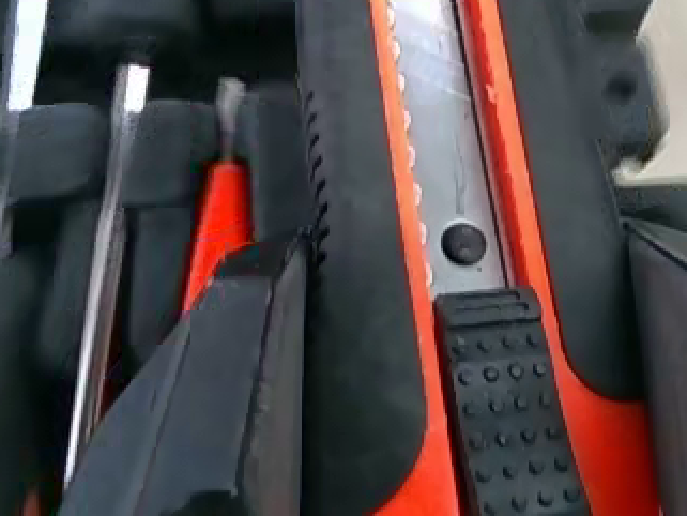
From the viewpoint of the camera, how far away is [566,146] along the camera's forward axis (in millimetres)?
109

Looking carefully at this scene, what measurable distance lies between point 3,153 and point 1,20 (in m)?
0.03

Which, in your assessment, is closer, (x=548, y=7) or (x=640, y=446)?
(x=640, y=446)

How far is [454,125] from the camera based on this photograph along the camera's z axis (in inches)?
4.72

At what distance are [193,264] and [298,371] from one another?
5.9cm

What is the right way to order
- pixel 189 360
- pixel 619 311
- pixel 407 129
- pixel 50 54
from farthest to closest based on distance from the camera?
pixel 50 54, pixel 407 129, pixel 619 311, pixel 189 360

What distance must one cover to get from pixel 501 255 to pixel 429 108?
26 mm

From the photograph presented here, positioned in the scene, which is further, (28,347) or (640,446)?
(28,347)

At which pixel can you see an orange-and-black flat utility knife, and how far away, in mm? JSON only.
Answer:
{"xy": [429, 155], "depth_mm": 118}

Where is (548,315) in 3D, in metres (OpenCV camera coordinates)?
(0.024, 0.007, 0.098)

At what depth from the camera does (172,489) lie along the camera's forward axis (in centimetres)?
6.2

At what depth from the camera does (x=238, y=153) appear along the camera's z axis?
149 millimetres

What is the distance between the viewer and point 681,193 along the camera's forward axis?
0.12 metres

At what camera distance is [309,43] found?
0.391 ft

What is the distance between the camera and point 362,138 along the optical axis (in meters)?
0.11

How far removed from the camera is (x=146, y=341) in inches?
5.58

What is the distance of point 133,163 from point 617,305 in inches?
3.53

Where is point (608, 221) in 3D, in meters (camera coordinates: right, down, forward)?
(0.033, -0.005, 0.103)
